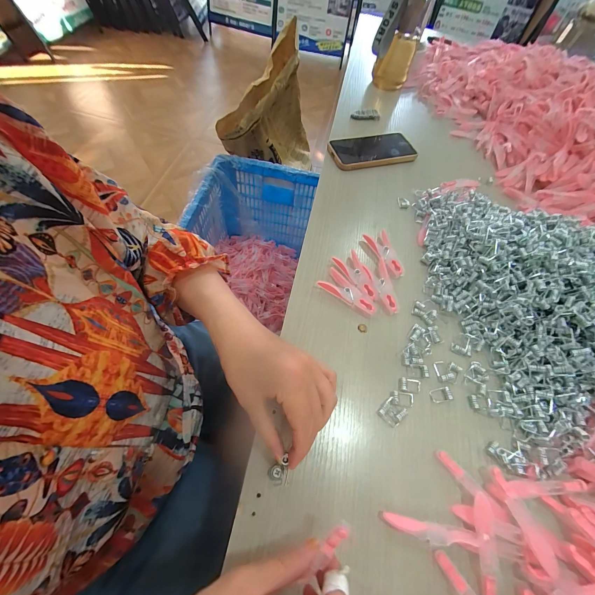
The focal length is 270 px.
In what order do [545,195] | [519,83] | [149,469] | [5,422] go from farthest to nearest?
[519,83] > [545,195] > [149,469] > [5,422]

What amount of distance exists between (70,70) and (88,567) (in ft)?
8.977

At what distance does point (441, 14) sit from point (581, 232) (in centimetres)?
231.3

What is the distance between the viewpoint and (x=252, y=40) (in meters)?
2.138

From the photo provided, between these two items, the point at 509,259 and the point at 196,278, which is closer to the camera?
the point at 196,278

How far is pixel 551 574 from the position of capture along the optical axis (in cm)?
22.1

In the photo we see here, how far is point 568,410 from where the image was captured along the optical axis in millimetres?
281

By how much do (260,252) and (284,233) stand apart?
18.1 cm

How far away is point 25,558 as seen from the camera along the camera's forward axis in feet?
0.583

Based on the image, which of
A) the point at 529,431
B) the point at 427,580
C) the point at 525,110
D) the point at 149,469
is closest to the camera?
the point at 427,580

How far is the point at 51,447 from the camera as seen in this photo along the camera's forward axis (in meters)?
0.189

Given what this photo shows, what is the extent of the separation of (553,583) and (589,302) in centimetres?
26.4

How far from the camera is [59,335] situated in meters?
0.194

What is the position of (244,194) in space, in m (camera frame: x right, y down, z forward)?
(-0.217, -0.418, 1.101)

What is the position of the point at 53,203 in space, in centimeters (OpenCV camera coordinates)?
(-17.6, -6.8, 19.5)

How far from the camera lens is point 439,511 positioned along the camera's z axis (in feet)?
0.800

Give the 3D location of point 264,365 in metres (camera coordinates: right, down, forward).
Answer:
(-0.028, 0.056, 0.224)

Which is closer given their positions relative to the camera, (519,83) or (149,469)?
(149,469)

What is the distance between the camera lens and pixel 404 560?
0.754ft

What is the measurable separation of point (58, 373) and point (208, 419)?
29.5cm

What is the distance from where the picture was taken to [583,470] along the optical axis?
0.262 metres

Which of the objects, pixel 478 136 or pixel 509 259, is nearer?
pixel 509 259

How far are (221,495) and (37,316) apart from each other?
346 millimetres
